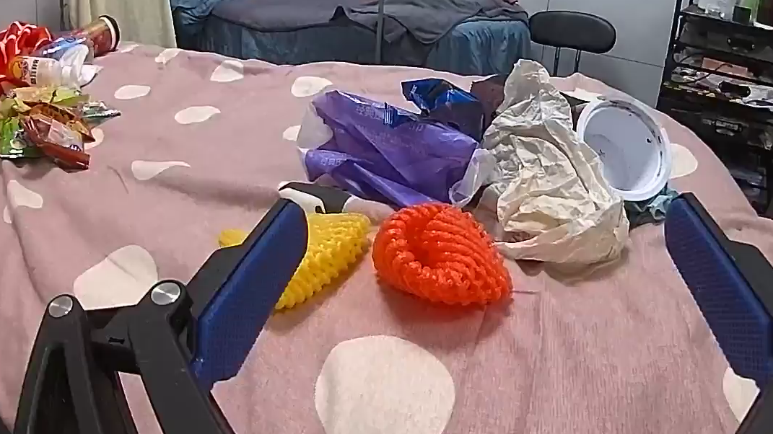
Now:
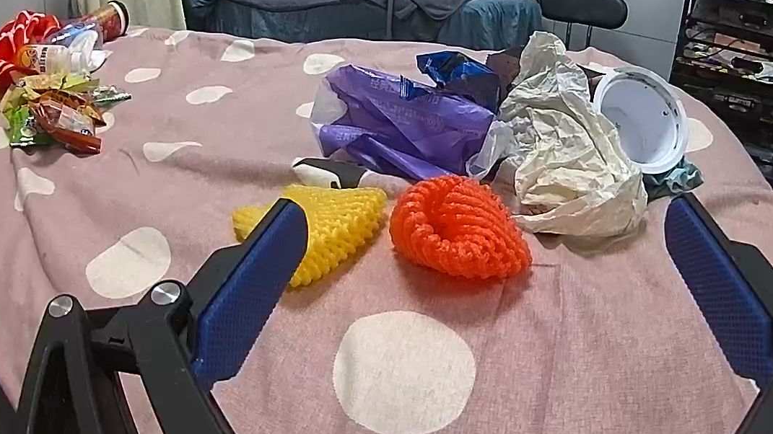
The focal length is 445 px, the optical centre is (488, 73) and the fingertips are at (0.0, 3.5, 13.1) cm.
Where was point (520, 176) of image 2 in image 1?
[502, 204]
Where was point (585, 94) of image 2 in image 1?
[568, 123]
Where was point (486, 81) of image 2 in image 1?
[470, 109]
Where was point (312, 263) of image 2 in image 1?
[297, 287]
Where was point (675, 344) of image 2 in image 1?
[654, 371]
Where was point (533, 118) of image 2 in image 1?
[516, 146]
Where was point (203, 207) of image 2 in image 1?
[190, 227]
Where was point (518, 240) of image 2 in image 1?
[499, 267]
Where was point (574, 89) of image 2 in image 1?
[557, 118]
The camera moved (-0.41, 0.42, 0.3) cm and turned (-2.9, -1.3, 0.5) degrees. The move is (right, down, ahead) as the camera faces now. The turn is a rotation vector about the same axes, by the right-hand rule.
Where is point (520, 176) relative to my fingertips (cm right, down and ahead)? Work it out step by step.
Match in image 1: (502, 204)
Lens distortion: small
Corrected for the turn = (502, 204) rotated by (2.9, 1.3, -0.5) degrees = (513, 180)
Shift in x = 513 − 520 = -7 px, too small to triangulate
Depth ≈ 30.0 cm
Right of the camera ≈ 2.1 cm
Down from the camera ≈ 7.2 cm
Offset = (right, down, depth) − fingertips = (2.1, 7.2, 30.0) − (0.0, 3.5, 13.1) = (2.1, 3.7, 16.9) cm
Is that point where the fingertips would close? no
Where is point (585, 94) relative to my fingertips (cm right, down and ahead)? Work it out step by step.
Match in image 1: (568, 123)
Lens distortion: small
Corrected for the turn = (568, 123) rotated by (2.9, 1.3, -0.5) degrees = (578, 100)
Shift in x = 578 − 585 = -7 px, too small to triangulate
Depth ≈ 32.0 cm
Right of the camera ≈ 7.1 cm
Down from the camera ≈ 1.6 cm
Offset = (right, down, depth) − fingertips = (7.1, 1.6, 32.0) − (0.0, 3.5, 13.1) = (7.1, -1.9, 18.9) cm
Is that point where the fingertips would close? no
